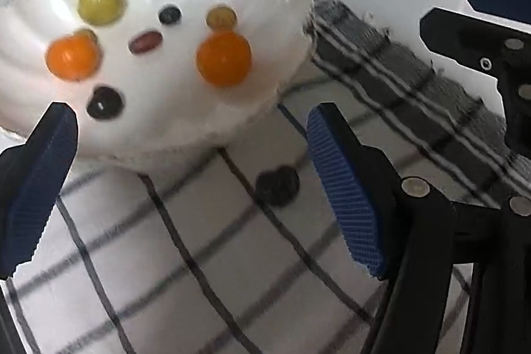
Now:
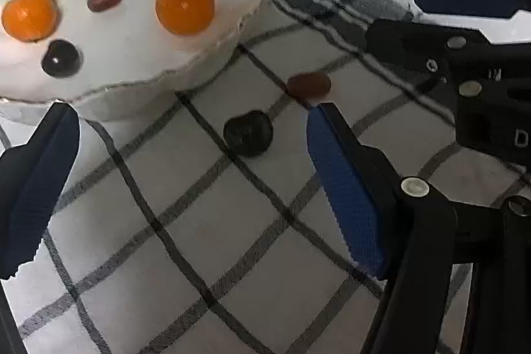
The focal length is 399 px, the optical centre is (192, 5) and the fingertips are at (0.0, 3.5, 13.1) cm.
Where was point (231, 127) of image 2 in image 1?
[263, 180]
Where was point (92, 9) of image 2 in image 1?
[133, 52]
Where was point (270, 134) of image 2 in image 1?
[297, 186]
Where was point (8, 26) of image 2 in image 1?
[52, 66]
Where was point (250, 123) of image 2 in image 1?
[279, 177]
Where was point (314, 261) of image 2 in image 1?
[327, 299]
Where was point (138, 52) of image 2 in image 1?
[178, 100]
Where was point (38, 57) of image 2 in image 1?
[82, 101]
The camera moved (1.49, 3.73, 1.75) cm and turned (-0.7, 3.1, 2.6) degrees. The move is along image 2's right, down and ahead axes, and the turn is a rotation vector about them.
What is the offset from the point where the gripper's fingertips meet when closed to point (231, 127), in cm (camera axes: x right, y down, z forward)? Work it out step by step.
In image 1: (263, 180)
Lens distortion: too large to triangulate
Depth by eye ≈ 22.0 cm
Right of the camera ≈ 2.3 cm
Down from the camera ≈ 7.0 cm
Offset = (right, down, depth) − fingertips = (2.3, 7.0, 22.0) − (0.0, 3.5, 13.1) = (2.3, 3.5, 8.9) cm
Between the fingers? no
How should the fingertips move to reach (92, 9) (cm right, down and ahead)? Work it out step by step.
In image 1: (133, 52)
Lens distortion: small
With the camera's turn undone = (133, 52) rotated by (0.7, -3.1, -2.6) degrees = (113, 51)
Shift in y = 51 − 9 = 42 px
Pixels from centre = 51 − 5 = 46 px
Depth = (focal length × move down − pixels from centre × move ahead) / shift = (399 × 3.73 − 46 × 1.75) / 42 = (1488.27 − 80.5) / 42 = 1407.77 / 42 = 33.5 cm
Right of the camera ≈ -8.6 cm
Down from the camera ≈ 0.4 cm
Offset = (right, down, depth) − fingertips = (-8.6, 0.4, 33.5) − (0.0, 3.5, 13.1) = (-8.6, -3.1, 20.4) cm
Between the fingers? no
